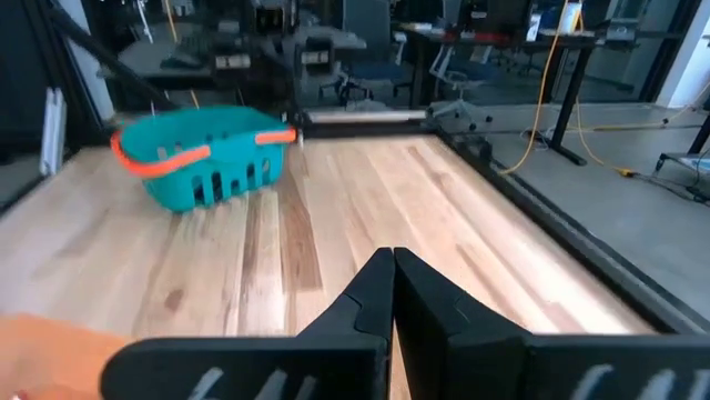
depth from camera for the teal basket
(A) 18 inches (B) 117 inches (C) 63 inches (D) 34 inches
A

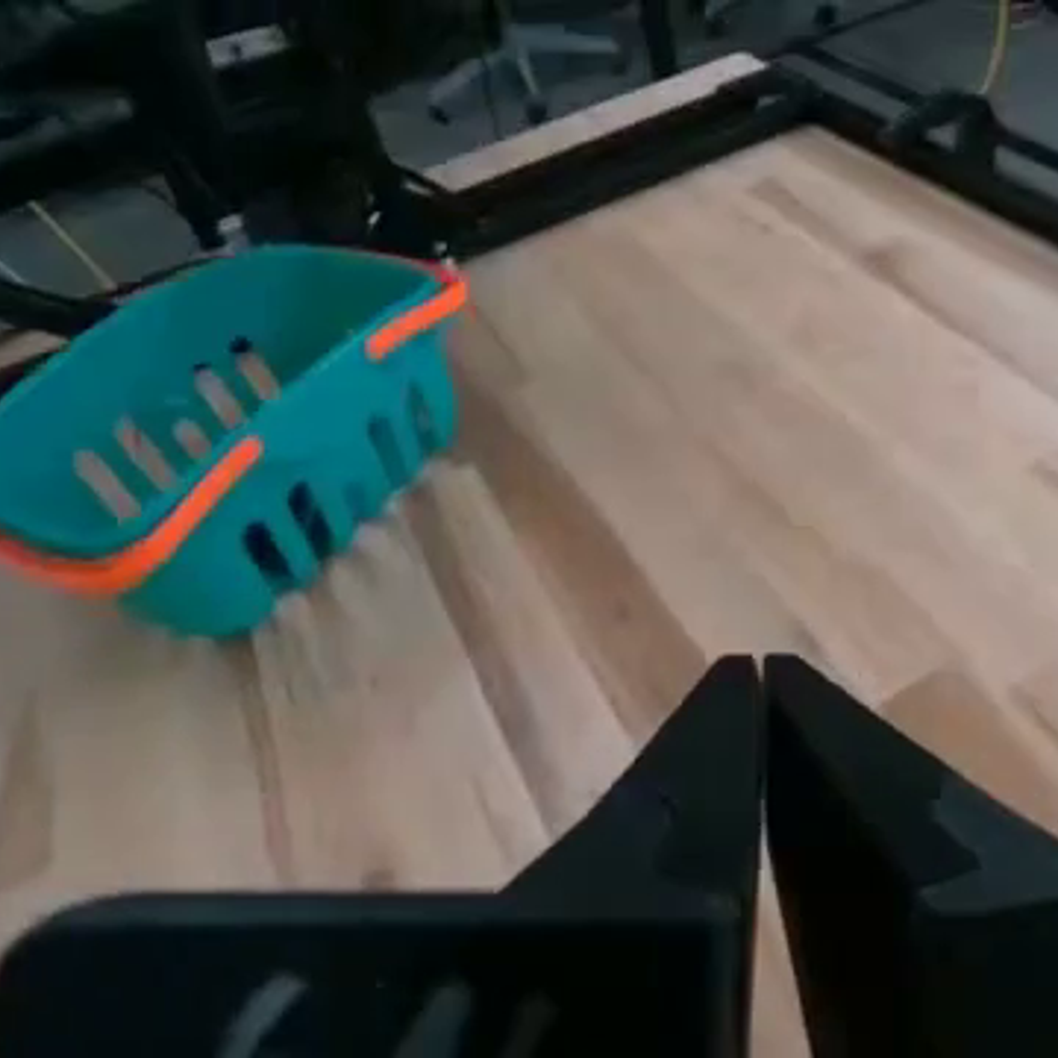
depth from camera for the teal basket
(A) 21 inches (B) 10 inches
A

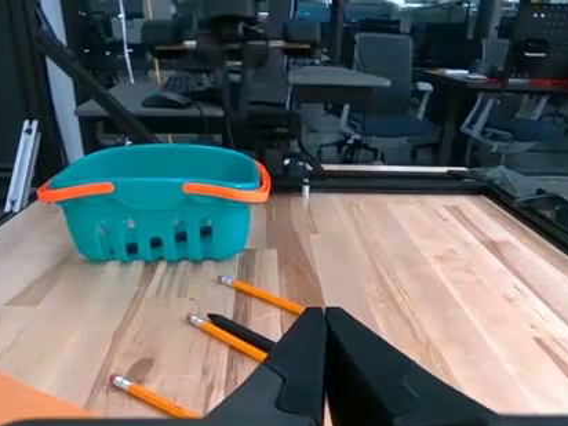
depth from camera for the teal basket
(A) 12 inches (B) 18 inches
B

